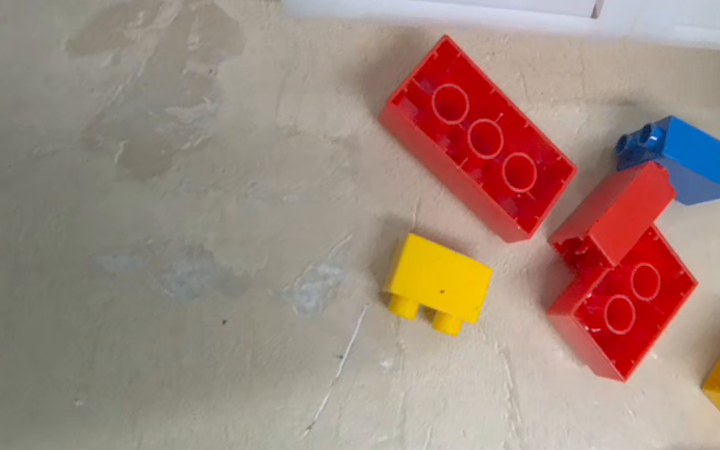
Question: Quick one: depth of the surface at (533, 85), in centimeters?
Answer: 22.1

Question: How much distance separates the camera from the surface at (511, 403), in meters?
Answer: 0.206

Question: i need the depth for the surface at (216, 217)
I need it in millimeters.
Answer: 202

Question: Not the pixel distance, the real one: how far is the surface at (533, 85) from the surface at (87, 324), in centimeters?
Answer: 16.5

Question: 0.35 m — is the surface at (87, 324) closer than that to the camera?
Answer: yes

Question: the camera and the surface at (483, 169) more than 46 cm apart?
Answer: no

